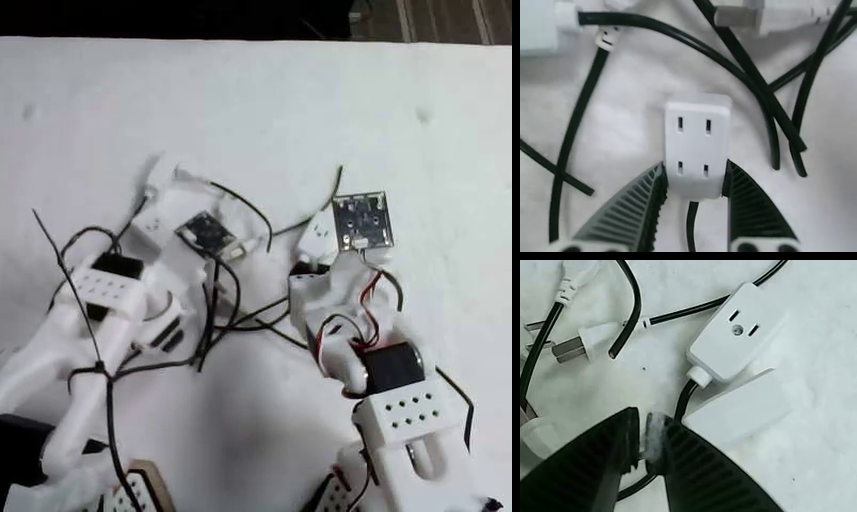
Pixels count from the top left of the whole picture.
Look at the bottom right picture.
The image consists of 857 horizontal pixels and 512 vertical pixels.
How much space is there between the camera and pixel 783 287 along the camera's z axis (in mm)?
232

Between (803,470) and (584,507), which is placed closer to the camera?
(584,507)

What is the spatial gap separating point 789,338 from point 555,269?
0.477 feet

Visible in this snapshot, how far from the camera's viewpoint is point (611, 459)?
11.1 centimetres

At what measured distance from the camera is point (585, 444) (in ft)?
0.377

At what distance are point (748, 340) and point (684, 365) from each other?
3.8cm

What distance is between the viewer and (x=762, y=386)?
0.641 feet

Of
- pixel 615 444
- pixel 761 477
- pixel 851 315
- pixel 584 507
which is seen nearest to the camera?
pixel 584 507

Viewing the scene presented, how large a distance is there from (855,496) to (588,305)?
0.173 metres

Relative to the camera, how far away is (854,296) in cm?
22.8

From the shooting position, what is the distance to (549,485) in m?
0.097

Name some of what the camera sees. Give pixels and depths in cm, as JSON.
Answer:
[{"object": "plug", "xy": [585, 346], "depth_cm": 20.7}]

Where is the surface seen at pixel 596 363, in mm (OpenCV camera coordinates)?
(-51, -12, 222)

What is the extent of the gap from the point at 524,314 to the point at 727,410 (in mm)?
133

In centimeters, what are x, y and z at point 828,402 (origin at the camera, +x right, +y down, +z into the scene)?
(7.1, 0.8, 21.1)

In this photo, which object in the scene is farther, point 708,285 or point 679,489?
point 708,285

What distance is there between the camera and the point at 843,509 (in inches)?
7.68

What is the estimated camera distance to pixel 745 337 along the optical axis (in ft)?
0.665
